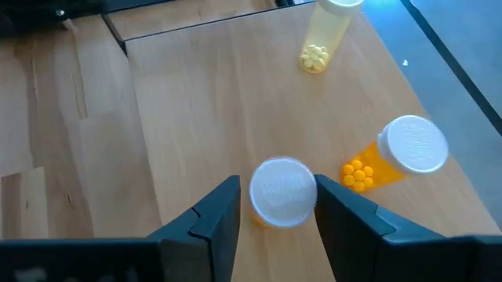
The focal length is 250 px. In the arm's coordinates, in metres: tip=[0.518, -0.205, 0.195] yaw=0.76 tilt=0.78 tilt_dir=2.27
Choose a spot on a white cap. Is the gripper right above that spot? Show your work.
White cap: at (283, 192)
Going straight down, the gripper lands at: (280, 183)
Error right in the picture ~ -0.001 m
Error up in the picture ~ -0.006 m
Picture right, in the arm's axes = (cos(yaw), sin(yaw)) = (cos(0.76), sin(0.76)) = (0.725, 0.689)
Picture up, in the arm's axes = (-sin(yaw), cos(yaw)) = (-0.689, 0.725)
Move = error right * picture right + error up * picture up = -0.001 * (0.725, 0.689) + (-0.006) * (-0.689, 0.725) = (0.003, -0.005) m
Goal = tip + move = (0.518, -0.205) + (0.003, -0.005) = (0.521, -0.210) m
Length of the move = sqrt(0.003**2 + (-0.005)**2) = 0.006 m
Lined up (within 0.02 m)? 0.006 < 0.02, so yes
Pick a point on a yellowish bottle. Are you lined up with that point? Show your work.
Yellowish bottle: at (323, 31)
Going straight down, the gripper lands at: (280, 183)
Error right in the picture ~ 0.031 m
Error up in the picture ~ 0.098 m
Picture right, in the arm's axes = (cos(yaw), sin(yaw)) = (cos(0.76), sin(0.76)) = (0.725, 0.689)
Picture up, in the arm's axes = (-sin(yaw), cos(yaw)) = (-0.689, 0.725)
Move = error right * picture right + error up * picture up = 0.031 * (0.725, 0.689) + 0.098 * (-0.689, 0.725) = (-0.045, 0.092) m
Goal = tip + move = (0.518, -0.205) + (-0.045, 0.092) = (0.473, -0.113) m
Length of the move = sqrt((-0.045)**2 + 0.092**2) = 0.102 m
Lined up (within 0.02 m)? 0.102 >= 0.02, so no
